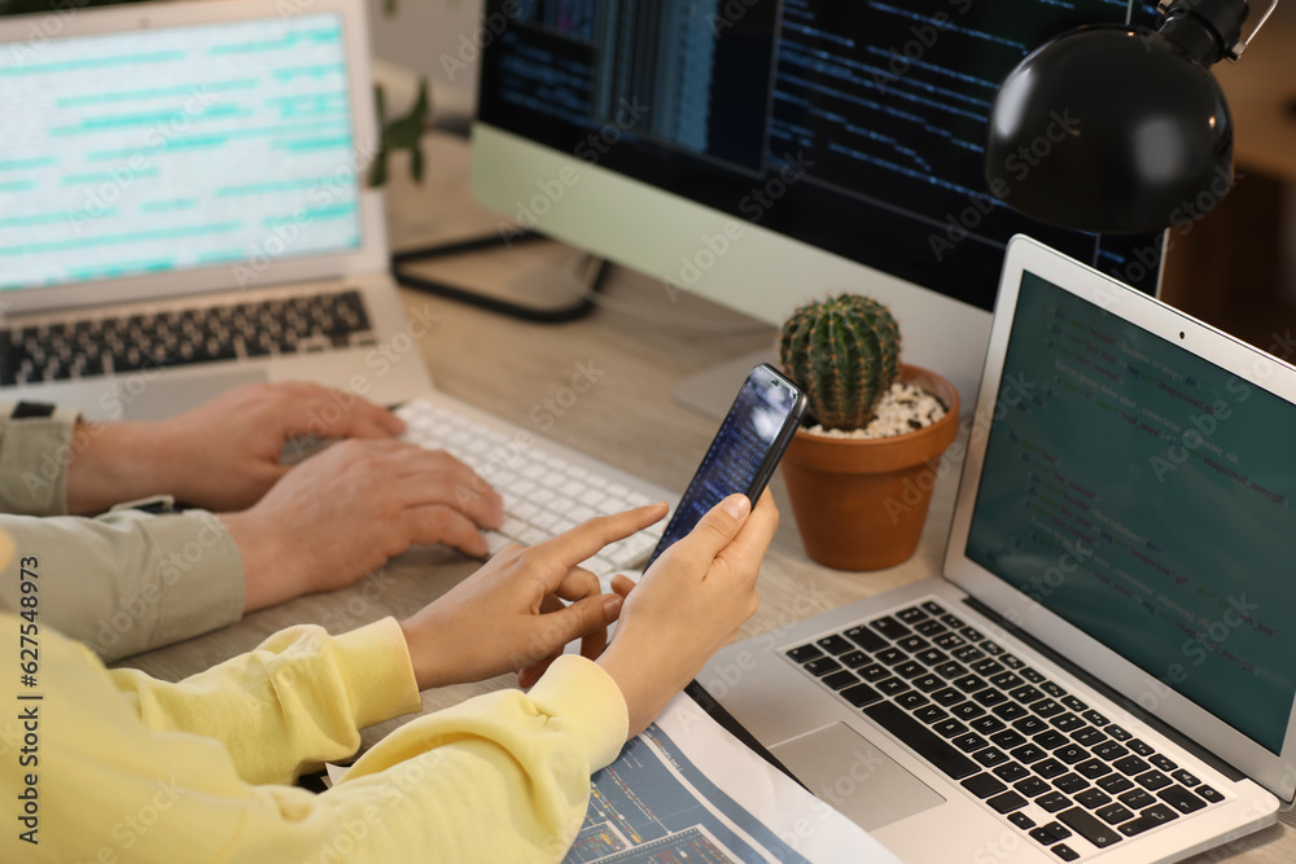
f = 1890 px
does the spot at pixel (12, 232) sit closer to the lens than the smartphone seen at (740, 448) does
True or false?
Answer: False.
Tell me if the white keyboard seen at (537, 479) is nearer to the camera than 5.7 feet. True or false?
Answer: True.
Could you figure out which of the terracotta pot seen at (867, 487) and the spot at pixel (517, 145) is farther away?
Answer: The spot at pixel (517, 145).
